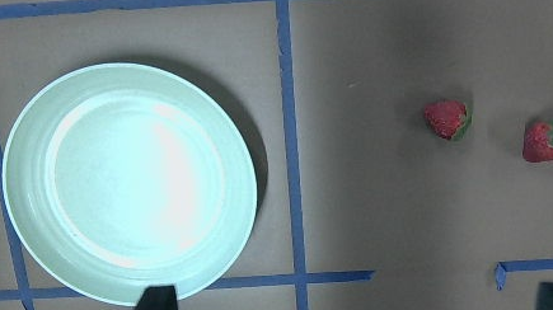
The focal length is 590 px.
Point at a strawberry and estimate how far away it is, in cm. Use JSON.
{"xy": [448, 117], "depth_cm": 44.5}
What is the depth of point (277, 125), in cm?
47.3
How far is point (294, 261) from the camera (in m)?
0.504
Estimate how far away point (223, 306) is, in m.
0.516
